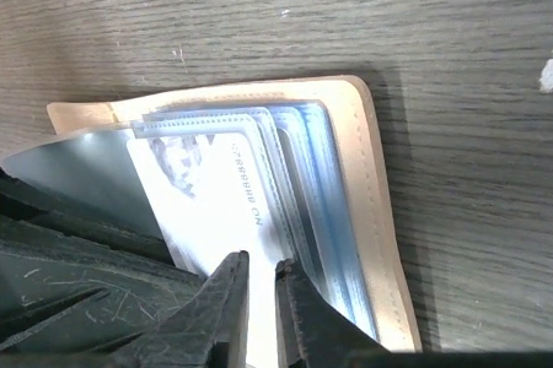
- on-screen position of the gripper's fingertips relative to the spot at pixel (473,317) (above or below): above
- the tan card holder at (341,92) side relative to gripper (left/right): right
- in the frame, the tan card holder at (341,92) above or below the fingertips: above
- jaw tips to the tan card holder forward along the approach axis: 0.5 inches
